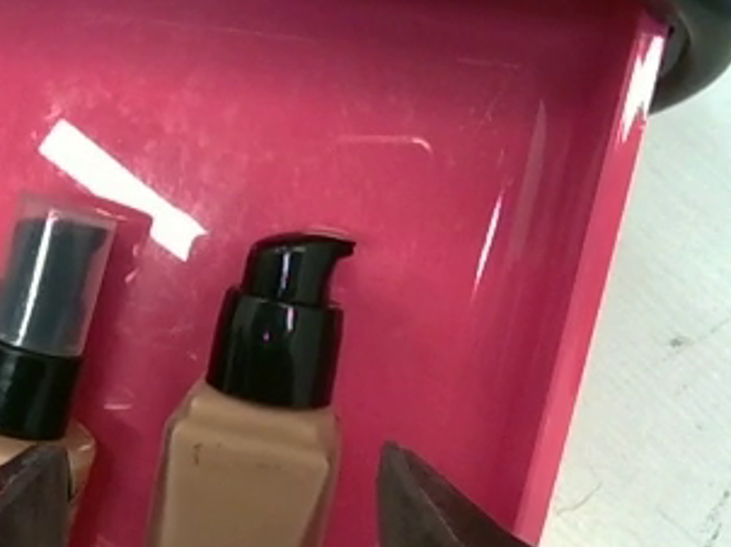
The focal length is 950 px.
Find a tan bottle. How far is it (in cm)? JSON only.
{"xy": [250, 451], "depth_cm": 16.6}
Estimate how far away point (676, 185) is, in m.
0.308
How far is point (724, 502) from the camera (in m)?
0.294
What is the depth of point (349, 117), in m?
0.177
